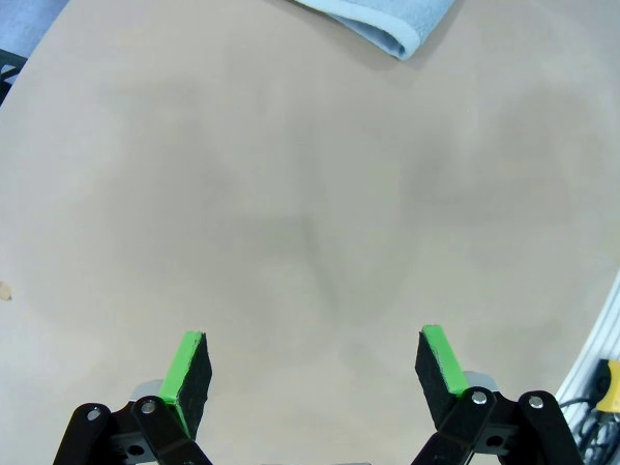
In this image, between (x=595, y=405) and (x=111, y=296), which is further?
(x=595, y=405)

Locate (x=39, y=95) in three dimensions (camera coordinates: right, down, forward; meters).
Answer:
(-0.235, -0.119, 0.252)

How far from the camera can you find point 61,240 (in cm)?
25.6

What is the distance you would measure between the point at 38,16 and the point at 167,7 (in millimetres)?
1367

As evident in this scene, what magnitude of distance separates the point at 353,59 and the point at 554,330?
29.6 cm

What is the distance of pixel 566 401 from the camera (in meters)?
0.439

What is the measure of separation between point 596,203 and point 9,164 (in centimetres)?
54.3

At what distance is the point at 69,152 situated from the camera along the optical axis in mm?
255

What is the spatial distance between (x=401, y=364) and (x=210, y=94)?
25.3 cm

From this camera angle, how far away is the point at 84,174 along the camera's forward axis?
0.842 feet

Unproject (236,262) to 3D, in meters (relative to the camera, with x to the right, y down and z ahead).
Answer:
(-0.053, 0.022, 0.267)

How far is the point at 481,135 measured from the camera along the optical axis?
0.278m

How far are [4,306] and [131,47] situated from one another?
0.251m

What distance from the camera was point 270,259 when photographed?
0.880ft

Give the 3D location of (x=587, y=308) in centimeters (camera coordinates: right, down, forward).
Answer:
(26.9, 7.3, 29.0)

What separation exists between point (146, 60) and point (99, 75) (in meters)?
0.043

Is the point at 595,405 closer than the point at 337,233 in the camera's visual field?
No

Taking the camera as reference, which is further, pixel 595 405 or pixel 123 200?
pixel 595 405

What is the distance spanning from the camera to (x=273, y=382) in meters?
0.271

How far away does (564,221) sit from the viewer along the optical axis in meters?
0.286

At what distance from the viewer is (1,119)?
24.9 centimetres
